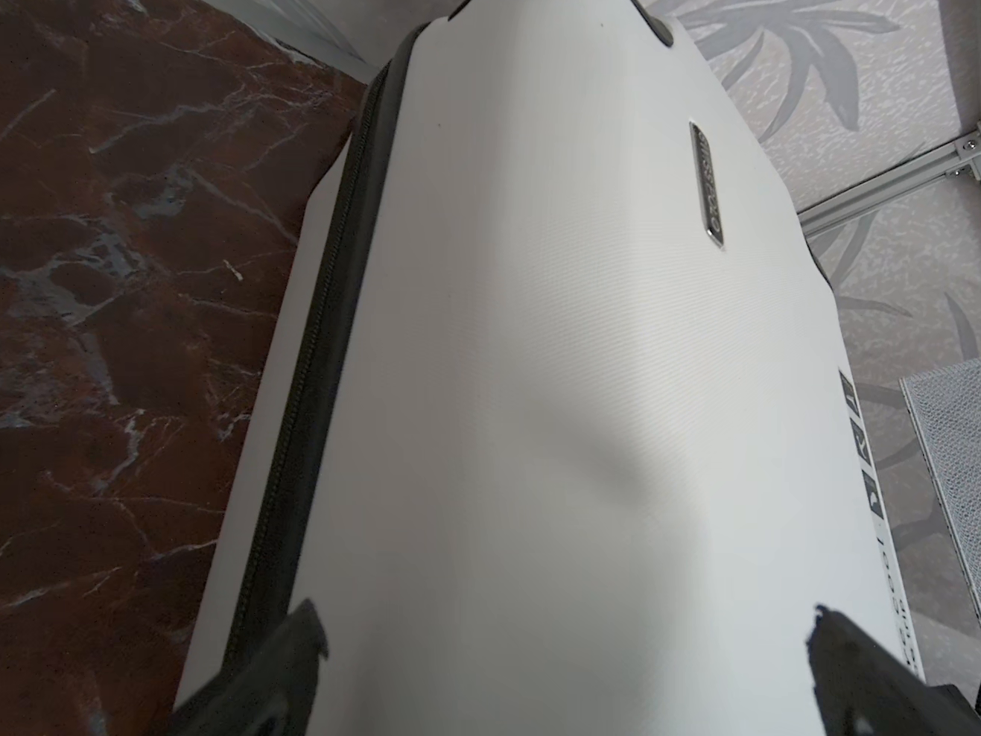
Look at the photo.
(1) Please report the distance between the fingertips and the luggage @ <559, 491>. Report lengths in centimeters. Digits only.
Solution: 3.4
